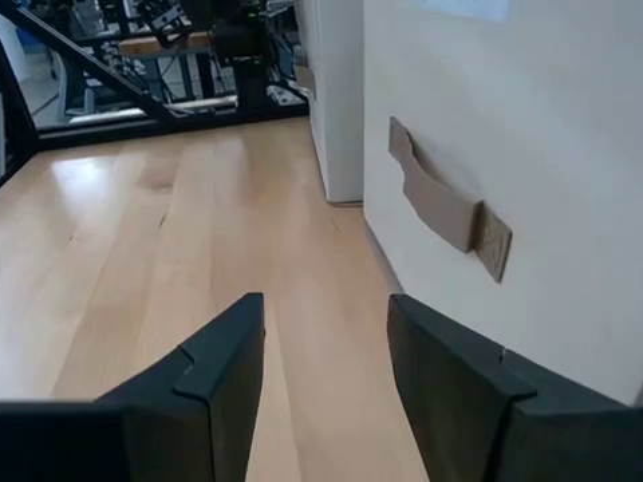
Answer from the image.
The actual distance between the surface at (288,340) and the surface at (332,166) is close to 20 centimetres.
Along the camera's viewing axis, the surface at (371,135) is 35 centimetres out.
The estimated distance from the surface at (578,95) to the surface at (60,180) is 61 centimetres.
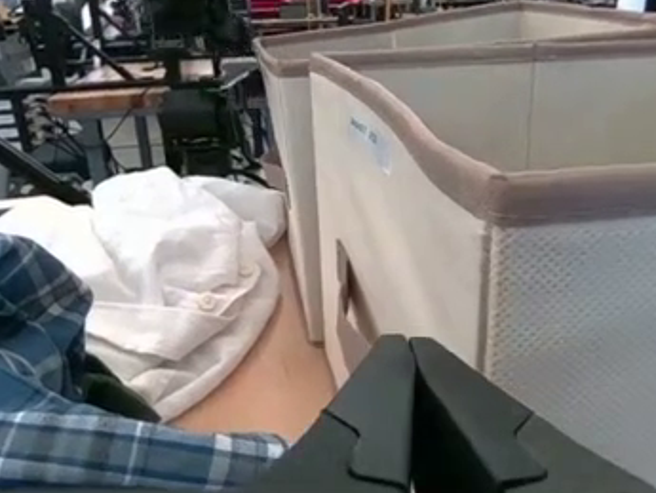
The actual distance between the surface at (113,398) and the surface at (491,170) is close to 29 centimetres.
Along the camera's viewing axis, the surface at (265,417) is 40 centimetres out.
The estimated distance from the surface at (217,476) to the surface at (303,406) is 20 centimetres.
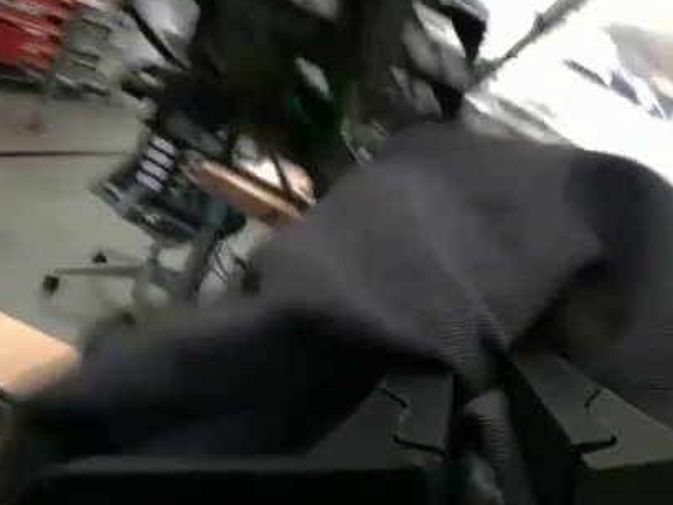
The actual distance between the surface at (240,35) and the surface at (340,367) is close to 16 centimetres.
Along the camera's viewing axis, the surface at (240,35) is 21 centimetres out.
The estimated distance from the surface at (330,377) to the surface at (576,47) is 415 centimetres.
